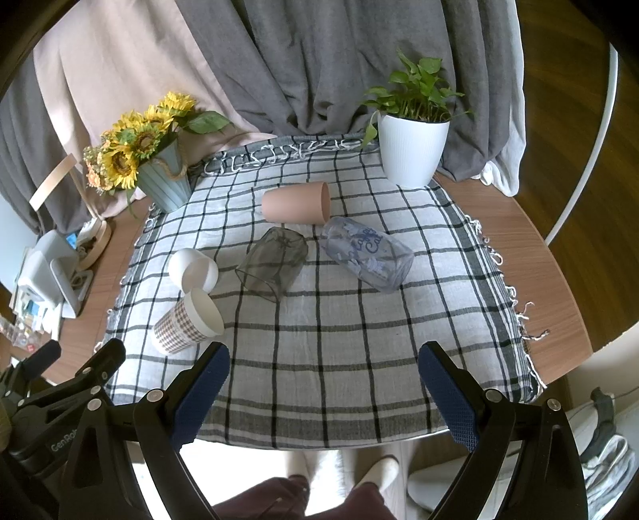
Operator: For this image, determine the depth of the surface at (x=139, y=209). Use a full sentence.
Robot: The range from the camera to the surface at (x=139, y=209) is 571 millimeters.
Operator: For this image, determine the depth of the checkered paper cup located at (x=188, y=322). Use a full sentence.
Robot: The range from the camera to the checkered paper cup located at (x=188, y=322) is 270 millimeters.
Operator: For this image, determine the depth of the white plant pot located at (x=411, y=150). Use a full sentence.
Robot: The range from the camera to the white plant pot located at (x=411, y=150) is 384 millimeters.
